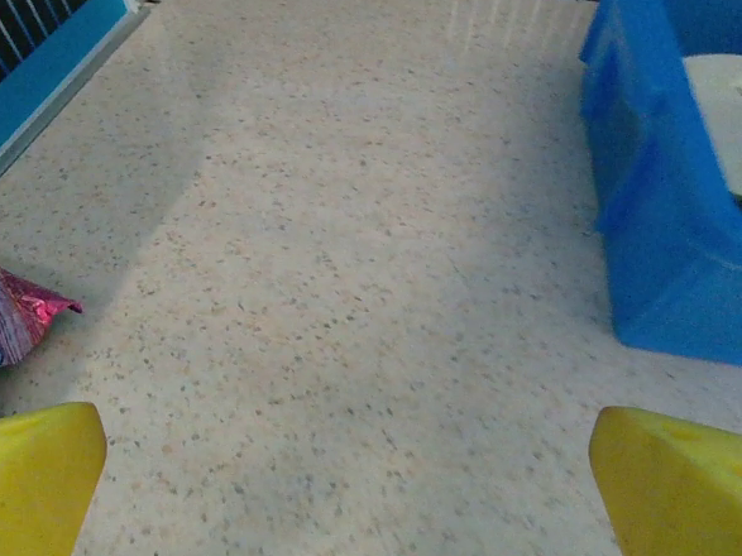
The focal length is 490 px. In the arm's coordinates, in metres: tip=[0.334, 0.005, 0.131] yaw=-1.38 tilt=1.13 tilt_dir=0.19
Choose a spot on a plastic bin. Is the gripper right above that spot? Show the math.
Plastic bin: at (656, 178)
Going straight down, the gripper lands at: (339, 529)
Gap right in the image ≈ 0.130 m
Gap up in the image ≈ 0.120 m
Image right, in the arm's axes = (cos(yaw), sin(yaw)) = (cos(-1.38), sin(-1.38)) = (0.190, -0.982)
Image up, in the arm's axes = (-sin(yaw), cos(yaw)) = (0.982, 0.190)
Move = gap right * image right + gap up * image up = 0.130 * (0.190, -0.982) + 0.120 * (0.982, 0.190) = (0.143, -0.105) m
Goal = tip + move = (0.334, 0.005) + (0.143, -0.105) = (0.477, -0.100) m
Distance to move = sqrt(0.143^2 + (-0.105)^2) = 0.177 m
Lined up (within 0.02 m)? 0.177 >= 0.02, so no
